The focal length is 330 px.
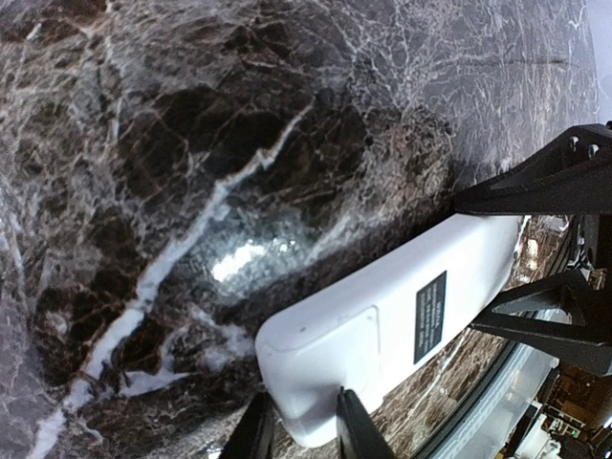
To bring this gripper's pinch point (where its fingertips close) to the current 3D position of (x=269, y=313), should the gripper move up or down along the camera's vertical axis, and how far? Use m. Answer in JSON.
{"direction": "up", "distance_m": 0.030}

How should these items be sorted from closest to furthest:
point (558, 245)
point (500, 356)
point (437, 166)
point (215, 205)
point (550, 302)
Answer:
point (215, 205) < point (437, 166) < point (550, 302) < point (500, 356) < point (558, 245)

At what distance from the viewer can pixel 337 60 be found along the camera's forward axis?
0.276ft

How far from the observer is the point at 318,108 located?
85 mm

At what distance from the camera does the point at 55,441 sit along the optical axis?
6.3 cm

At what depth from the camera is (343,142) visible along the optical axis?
0.303 ft

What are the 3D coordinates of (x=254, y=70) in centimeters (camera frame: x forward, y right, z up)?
(7.3, -1.1, 3.9)

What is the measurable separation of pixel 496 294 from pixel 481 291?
0.022 m

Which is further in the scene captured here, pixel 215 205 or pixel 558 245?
pixel 558 245

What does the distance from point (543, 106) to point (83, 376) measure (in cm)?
29.1

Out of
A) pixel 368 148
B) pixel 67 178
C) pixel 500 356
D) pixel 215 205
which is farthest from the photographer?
pixel 500 356

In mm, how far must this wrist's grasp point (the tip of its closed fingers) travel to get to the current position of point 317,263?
45

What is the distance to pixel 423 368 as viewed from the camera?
0.157m

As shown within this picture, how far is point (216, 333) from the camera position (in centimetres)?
8.5

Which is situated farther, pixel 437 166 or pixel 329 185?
pixel 437 166

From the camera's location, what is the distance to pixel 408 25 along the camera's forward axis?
9.5cm

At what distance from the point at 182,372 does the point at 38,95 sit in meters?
0.078

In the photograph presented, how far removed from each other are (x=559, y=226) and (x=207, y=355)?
35.2 centimetres

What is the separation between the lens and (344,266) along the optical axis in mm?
104

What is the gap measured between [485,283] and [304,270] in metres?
0.087

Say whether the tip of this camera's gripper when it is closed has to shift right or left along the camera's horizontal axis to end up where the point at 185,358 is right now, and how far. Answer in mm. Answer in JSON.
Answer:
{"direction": "left", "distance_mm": 33}

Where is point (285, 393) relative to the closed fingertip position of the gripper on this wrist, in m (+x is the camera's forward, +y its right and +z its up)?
(-0.010, -0.006, 0.009)

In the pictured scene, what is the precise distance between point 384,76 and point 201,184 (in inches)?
2.62

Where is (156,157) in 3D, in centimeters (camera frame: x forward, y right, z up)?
(6.6, -3.1, 1.6)

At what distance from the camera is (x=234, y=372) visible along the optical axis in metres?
0.092

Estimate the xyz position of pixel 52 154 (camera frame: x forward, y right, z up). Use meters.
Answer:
(0.053, -0.051, 0.016)

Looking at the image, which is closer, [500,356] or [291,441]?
[291,441]
